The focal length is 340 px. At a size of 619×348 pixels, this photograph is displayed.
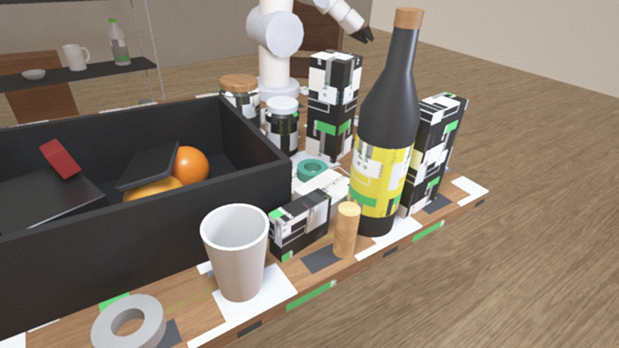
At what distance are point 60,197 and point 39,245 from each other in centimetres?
11.7

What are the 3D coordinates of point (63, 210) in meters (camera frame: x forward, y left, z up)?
(0.394, 0.288, -0.043)

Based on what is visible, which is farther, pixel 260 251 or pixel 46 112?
pixel 46 112

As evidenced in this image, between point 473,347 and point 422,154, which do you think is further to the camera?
point 473,347

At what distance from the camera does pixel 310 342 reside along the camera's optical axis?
3.927ft

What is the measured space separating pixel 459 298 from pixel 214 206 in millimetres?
1305

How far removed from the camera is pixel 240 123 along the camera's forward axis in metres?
0.540

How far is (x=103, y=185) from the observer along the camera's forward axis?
22.17 inches

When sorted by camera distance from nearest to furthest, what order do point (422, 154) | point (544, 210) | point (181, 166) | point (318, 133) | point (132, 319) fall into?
point (132, 319) < point (422, 154) < point (181, 166) < point (318, 133) < point (544, 210)

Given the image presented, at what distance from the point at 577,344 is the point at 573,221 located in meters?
0.822

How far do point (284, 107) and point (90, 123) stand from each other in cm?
30.5

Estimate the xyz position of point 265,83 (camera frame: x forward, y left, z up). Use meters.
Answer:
(0.900, 0.117, 0.240)

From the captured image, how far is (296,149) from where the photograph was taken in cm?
66.9

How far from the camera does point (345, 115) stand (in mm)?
624

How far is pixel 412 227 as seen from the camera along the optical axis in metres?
0.521

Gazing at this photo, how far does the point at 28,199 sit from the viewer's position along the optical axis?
16.06 inches

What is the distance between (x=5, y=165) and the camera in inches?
19.01
